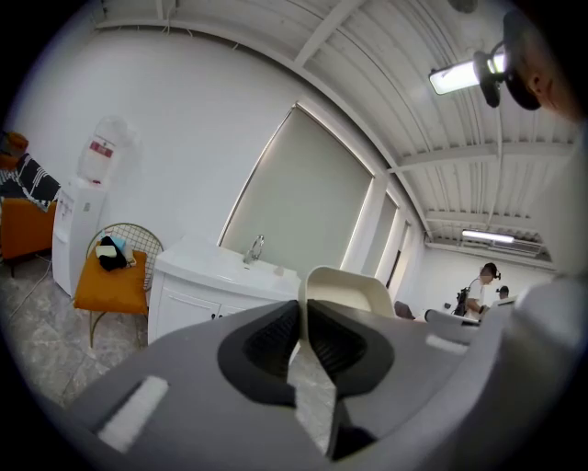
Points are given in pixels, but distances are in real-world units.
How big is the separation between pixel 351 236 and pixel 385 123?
1607 millimetres

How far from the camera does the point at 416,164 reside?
145.8 cm

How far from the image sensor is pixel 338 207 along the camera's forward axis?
1.690m

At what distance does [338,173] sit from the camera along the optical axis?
1645 millimetres

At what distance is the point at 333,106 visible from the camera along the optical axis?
4.326ft

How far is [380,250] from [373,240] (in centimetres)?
33.1

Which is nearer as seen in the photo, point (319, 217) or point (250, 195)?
point (250, 195)

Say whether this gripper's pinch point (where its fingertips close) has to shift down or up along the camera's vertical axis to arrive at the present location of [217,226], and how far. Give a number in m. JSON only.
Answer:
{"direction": "up", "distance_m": 0.098}

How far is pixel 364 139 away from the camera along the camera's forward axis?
1.587 meters

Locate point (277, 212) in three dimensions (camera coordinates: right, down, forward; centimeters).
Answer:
(-18.4, -20.3, 134.4)

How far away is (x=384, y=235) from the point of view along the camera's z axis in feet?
7.374

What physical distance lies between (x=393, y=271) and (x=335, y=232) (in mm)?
2027

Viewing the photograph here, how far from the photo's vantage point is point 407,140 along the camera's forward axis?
137.4cm

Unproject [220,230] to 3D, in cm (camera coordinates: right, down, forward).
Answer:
(-58.0, -1.7, 98.5)

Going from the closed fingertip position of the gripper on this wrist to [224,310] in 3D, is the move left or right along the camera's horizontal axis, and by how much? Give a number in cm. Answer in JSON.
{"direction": "left", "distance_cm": 36.9}

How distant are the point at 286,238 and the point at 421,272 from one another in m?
4.126

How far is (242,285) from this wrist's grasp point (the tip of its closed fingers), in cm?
61.1

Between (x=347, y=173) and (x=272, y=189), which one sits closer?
(x=272, y=189)

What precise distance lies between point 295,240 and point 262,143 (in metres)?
0.991

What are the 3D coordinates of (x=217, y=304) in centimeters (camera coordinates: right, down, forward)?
(-38.8, 35.5, 57.9)

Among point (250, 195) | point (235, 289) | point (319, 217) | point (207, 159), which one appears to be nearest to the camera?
point (235, 289)

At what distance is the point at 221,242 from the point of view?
112.9 cm

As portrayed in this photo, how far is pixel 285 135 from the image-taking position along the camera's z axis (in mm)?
1285

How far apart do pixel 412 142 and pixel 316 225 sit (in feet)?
5.866

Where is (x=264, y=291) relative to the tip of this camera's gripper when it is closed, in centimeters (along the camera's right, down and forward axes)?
(-17.7, 25.2, 56.9)

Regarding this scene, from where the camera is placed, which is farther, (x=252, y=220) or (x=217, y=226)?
(x=252, y=220)

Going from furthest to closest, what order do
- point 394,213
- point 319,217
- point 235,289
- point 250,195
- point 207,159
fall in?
point 394,213, point 319,217, point 250,195, point 207,159, point 235,289
